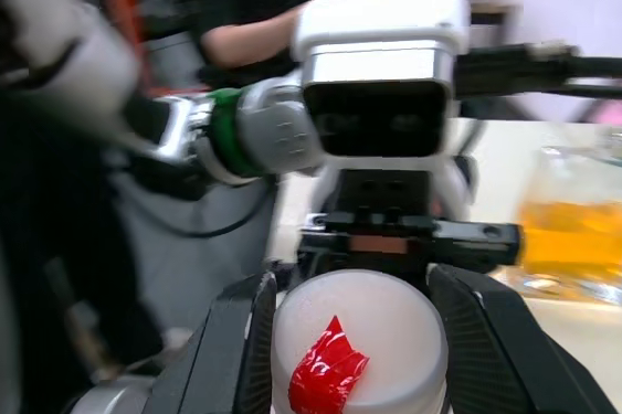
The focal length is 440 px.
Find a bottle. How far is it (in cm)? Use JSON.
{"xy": [357, 407], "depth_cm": 7.5}
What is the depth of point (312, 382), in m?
0.078
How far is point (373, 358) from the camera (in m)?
0.082
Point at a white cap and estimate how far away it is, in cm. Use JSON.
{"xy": [391, 322], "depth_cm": 8.8}
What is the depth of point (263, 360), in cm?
8.2
